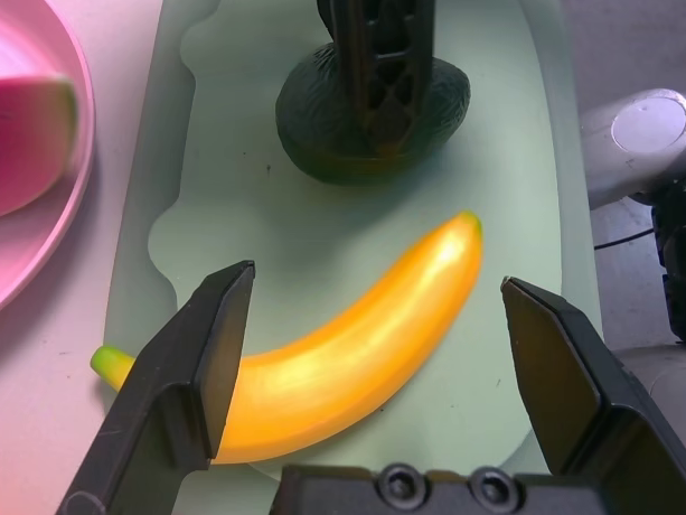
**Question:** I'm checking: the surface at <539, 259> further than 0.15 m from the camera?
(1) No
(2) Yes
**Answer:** 2

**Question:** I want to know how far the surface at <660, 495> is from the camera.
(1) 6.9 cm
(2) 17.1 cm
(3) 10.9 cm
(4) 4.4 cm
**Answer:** 1

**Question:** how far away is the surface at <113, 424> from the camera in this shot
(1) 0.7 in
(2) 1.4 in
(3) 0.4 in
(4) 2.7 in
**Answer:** 4

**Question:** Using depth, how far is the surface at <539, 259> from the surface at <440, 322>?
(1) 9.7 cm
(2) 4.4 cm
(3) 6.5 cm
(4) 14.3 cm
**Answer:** 3

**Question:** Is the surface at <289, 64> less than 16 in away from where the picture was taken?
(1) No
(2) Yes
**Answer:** 2

